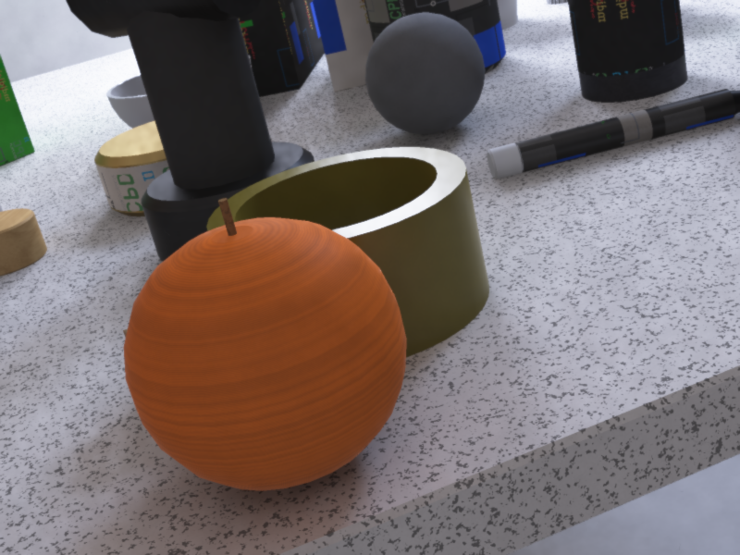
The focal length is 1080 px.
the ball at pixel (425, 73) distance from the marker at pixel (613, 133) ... 11 cm
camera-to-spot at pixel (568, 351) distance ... 35 cm
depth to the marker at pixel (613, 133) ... 51 cm
